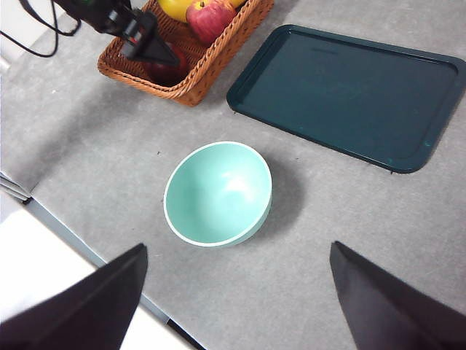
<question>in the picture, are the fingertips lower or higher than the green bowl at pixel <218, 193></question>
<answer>lower</answer>
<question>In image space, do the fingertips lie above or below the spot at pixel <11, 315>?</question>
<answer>above</answer>
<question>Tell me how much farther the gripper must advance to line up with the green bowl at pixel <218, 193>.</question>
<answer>256 millimeters</answer>
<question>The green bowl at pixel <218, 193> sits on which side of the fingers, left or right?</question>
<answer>left</answer>
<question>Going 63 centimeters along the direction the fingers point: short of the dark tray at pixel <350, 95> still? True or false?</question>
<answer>false</answer>
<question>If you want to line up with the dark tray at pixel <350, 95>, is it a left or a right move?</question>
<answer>right</answer>
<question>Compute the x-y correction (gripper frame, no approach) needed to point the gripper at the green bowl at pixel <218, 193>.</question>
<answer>left by 25 millimeters, then down by 93 millimeters</answer>
